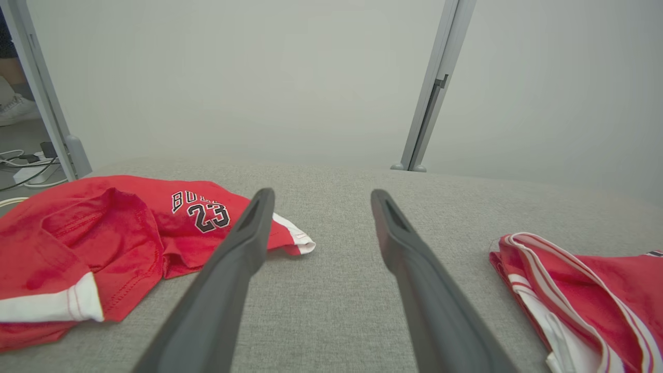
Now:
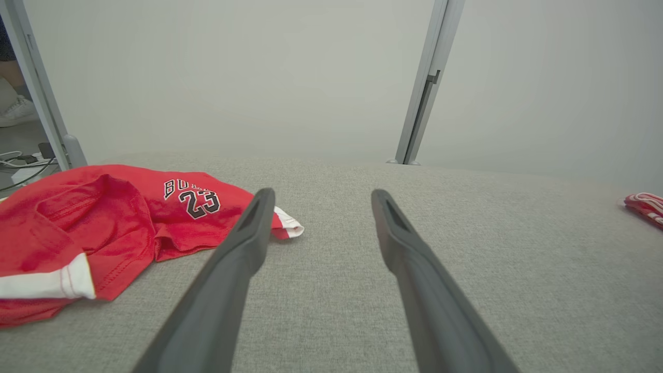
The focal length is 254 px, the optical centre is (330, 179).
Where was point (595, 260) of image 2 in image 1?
hidden
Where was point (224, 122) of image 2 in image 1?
[228, 124]
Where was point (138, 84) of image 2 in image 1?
[141, 85]
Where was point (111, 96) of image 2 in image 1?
[114, 97]
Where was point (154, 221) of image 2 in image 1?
[162, 236]
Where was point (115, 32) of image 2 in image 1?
[118, 32]
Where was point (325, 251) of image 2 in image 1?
[337, 268]
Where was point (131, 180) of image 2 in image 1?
[138, 193]
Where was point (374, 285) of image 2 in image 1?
[389, 305]
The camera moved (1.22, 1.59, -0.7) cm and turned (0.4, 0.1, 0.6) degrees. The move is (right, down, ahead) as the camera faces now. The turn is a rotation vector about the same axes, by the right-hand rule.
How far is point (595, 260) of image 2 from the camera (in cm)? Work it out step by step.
Match in image 1: hidden, so can't triangulate
Estimated depth ~ 26.9 cm
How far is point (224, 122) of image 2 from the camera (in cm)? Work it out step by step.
Match in image 1: (228, 124)
Lens distortion: small
With the camera's turn undone = (228, 124) rotated by (-0.4, -0.1, -0.6) degrees = (227, 127)
Shift in y = 127 - 122 = 5 px, too small to triangulate
Estimated depth ~ 70.7 cm
